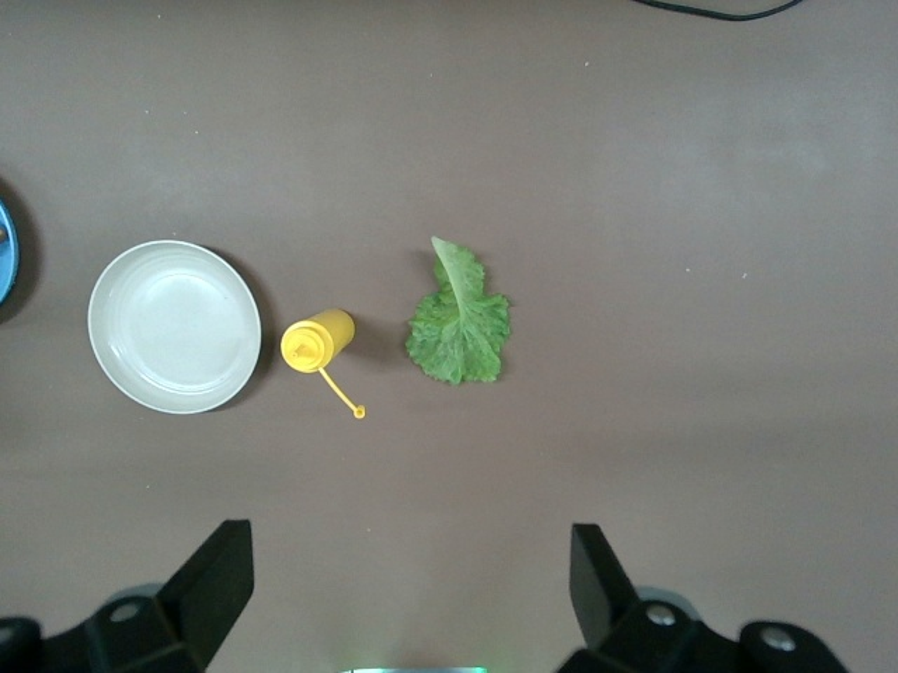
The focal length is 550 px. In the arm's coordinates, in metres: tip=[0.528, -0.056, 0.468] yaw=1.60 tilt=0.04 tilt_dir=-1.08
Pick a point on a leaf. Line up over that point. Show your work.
Leaf: pixel (459, 323)
Going straight down, the gripper lands at: (451, 339)
Gap right in the picture ~ 0.009 m
Gap up in the picture ~ 0.019 m
Picture right, in the arm's axes = (cos(yaw), sin(yaw)) = (cos(1.60), sin(1.60)) = (-0.029, 1.000)
Picture up, in the arm's axes = (-sin(yaw), cos(yaw)) = (-1.000, -0.029)
Move = gap right * picture right + gap up * picture up = 0.009 * (-0.029, 1.000) + 0.019 * (-1.000, -0.029) = (-0.019, 0.008) m
Goal = tip + move = (0.528, -0.056) + (-0.019, 0.008) = (0.509, -0.048) m
Distance to move = sqrt((-0.019)**2 + 0.008**2) = 0.021 m
Lined up to begin with (within 0.02 m)? 0.021 >= 0.02, so no
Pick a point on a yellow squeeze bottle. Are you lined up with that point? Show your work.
Yellow squeeze bottle: pixel (313, 340)
Going straight down, the gripper lands at: (451, 339)
Gap right in the picture ~ -0.120 m
Gap up in the picture ~ 0.018 m
Picture right, in the arm's axes = (cos(yaw), sin(yaw)) = (cos(1.60), sin(1.60)) = (-0.029, 1.000)
Picture up, in the arm's axes = (-sin(yaw), cos(yaw)) = (-1.000, -0.029)
Move = gap right * picture right + gap up * picture up = -0.120 * (-0.029, 1.000) + 0.018 * (-1.000, -0.029) = (-0.015, -0.121) m
Goal = tip + move = (0.528, -0.056) + (-0.015, -0.121) = (0.513, -0.177) m
Distance to move = sqrt((-0.015)**2 + (-0.121)**2) = 0.122 m
Lined up (within 0.02 m)? 0.122 >= 0.02, so no
